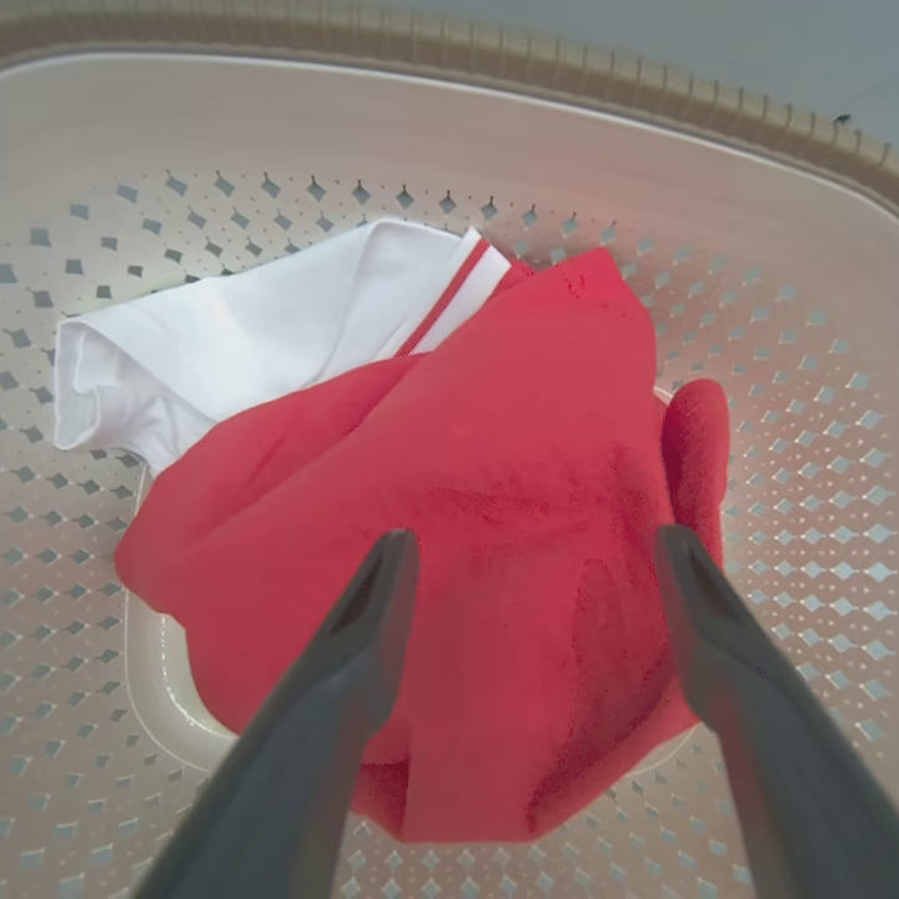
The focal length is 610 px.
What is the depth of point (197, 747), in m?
0.210
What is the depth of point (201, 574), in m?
0.131
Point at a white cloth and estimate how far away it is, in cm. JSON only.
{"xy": [181, 357], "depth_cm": 16.8}
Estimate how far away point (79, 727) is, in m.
0.194
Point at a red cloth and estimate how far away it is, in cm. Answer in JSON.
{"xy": [503, 445], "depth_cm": 12.1}
